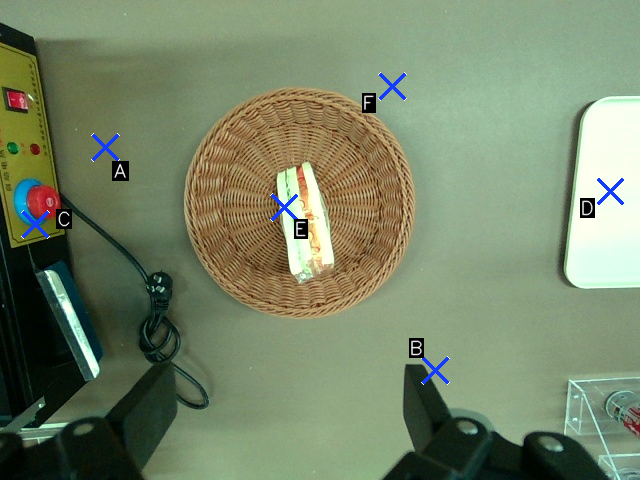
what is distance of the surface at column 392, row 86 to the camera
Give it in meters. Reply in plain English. Close to 0.514 m.
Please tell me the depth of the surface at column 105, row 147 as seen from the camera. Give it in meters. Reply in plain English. Depth: 0.529 m.
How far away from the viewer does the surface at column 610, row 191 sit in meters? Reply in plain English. About 0.540 m.
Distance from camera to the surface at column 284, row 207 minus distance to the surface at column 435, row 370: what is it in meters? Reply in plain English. Something like -0.125 m.
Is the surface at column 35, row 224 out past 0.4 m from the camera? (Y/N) Y
